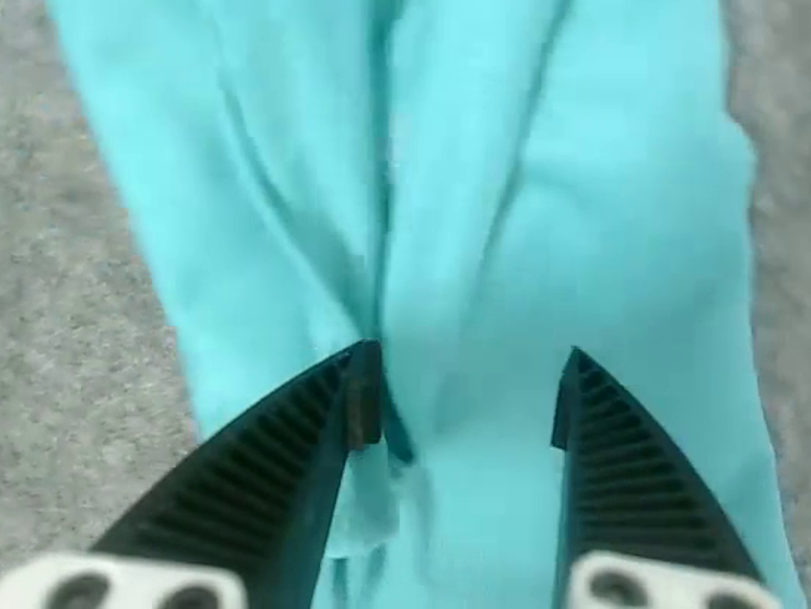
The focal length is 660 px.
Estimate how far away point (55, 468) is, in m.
0.160
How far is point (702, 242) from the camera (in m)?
0.141
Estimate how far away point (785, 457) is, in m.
0.171
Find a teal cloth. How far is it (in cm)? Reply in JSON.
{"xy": [426, 126], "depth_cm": 13.0}
